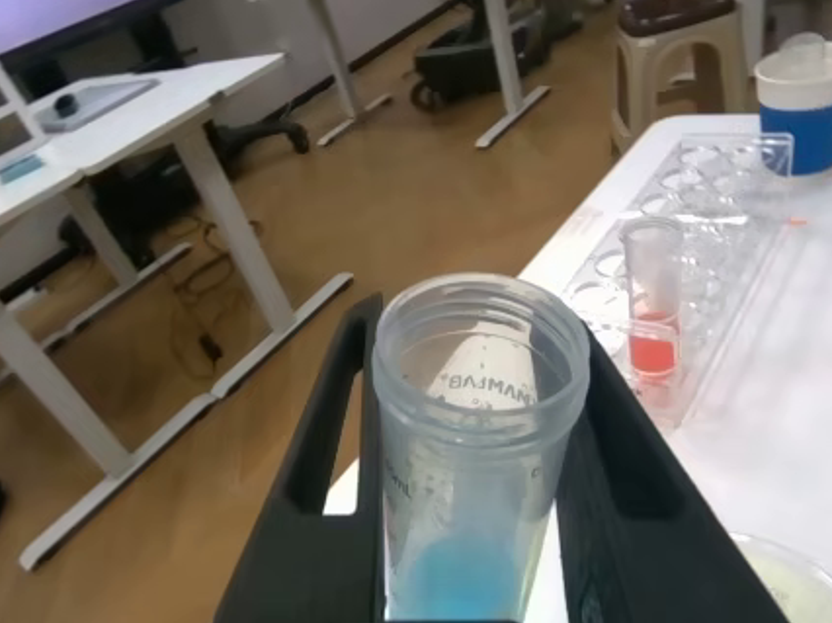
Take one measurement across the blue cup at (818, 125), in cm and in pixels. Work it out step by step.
Physical size ≈ 9.5 cm
Edges: (812, 54), (823, 170)
Size in pixels = sqrt((823 - 812)^2 + (170 - 54)^2) = 117 px
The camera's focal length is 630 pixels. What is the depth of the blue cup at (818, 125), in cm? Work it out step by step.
Depth = focal length * physical size / size in pixels = 630 * 9.5 / 117 = 51.2 cm
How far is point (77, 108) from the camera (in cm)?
173.0
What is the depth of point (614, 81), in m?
2.693
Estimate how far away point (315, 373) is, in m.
1.727
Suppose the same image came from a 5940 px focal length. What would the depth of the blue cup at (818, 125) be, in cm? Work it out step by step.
Depth = focal length * physical size / size in pixels = 5940 * 9.5 / 117 = 482.3 cm
